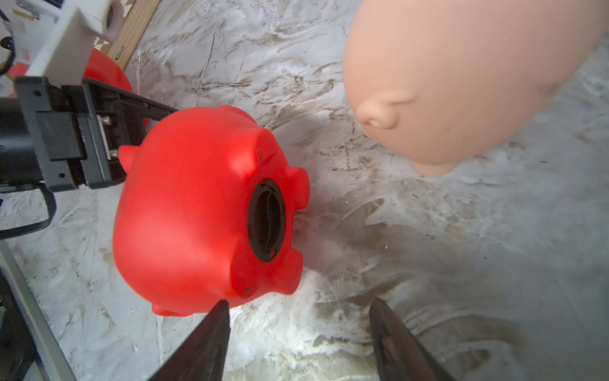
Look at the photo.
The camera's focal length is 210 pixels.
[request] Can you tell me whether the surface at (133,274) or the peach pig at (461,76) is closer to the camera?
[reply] Comparing how far the surface at (133,274) and the peach pig at (461,76) are from the camera, the nearer is the peach pig at (461,76).
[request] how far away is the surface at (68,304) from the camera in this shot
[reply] From where the picture was taken, the surface at (68,304) is about 24.6 centimetres away.
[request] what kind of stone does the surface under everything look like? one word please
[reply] marble
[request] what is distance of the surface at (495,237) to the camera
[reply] The estimated depth of the surface at (495,237) from the camera is 12.7 centimetres.
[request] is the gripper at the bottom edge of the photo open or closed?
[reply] it's open, with a gap between its fingers.
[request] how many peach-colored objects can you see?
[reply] there is one peach-colored object.
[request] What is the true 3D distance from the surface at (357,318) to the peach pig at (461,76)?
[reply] The vector from the surface at (357,318) to the peach pig at (461,76) has a length of 13.4 centimetres.
